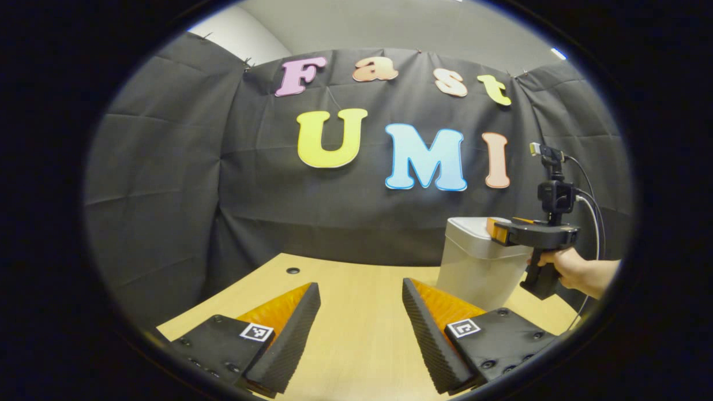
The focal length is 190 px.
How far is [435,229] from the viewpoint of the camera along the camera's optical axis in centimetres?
74.2

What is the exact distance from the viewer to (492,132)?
2.144ft

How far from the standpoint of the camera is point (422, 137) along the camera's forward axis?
2.353ft

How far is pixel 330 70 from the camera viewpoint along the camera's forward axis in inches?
29.34

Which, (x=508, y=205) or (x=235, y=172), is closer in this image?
(x=508, y=205)

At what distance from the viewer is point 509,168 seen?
65.6cm

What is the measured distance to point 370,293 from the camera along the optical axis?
0.569m

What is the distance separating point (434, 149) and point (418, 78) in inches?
17.10

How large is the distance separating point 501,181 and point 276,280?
1.101 metres

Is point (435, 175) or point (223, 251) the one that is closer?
point (435, 175)

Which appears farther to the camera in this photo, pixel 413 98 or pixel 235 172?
pixel 235 172

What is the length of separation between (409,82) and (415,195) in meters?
0.631

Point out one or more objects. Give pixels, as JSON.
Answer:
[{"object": "black cloth wall", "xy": [178, 180]}]

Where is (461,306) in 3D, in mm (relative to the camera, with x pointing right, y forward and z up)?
(68, 86, -77)

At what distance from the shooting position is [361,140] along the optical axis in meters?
0.758

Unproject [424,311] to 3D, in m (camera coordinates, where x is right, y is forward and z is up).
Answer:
(0.042, 0.089, -0.077)

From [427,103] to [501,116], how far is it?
1.394 feet

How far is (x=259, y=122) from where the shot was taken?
2.716 feet
